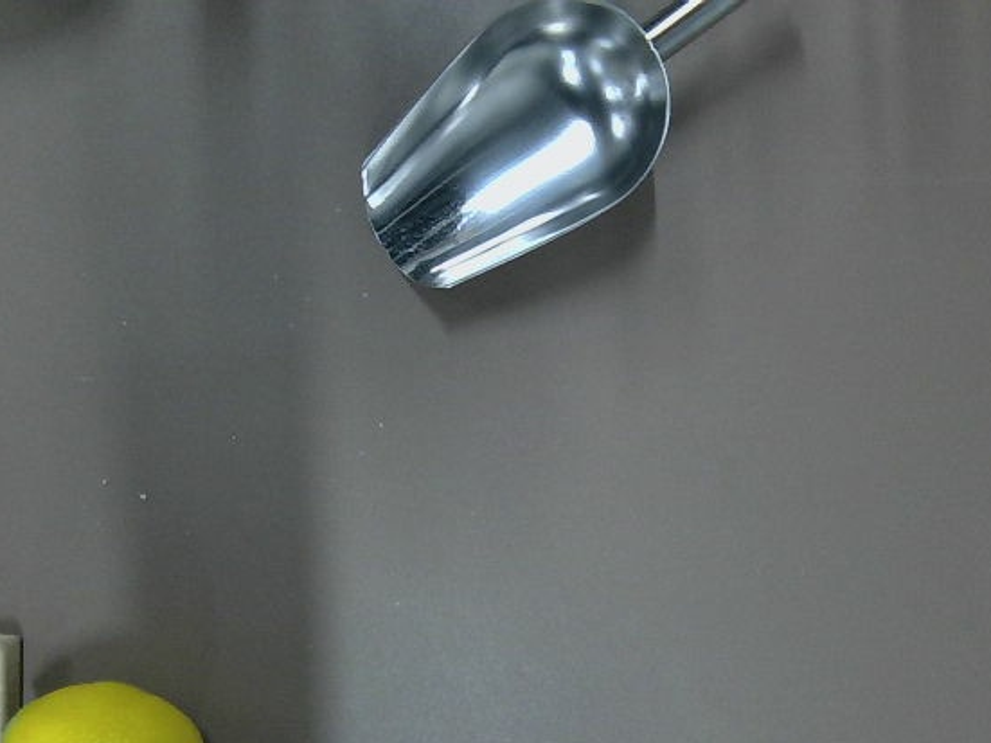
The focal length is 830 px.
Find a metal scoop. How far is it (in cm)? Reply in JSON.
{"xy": [518, 152], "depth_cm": 38.0}
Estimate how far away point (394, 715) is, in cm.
40.3
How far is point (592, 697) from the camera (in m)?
0.41
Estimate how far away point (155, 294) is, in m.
0.40
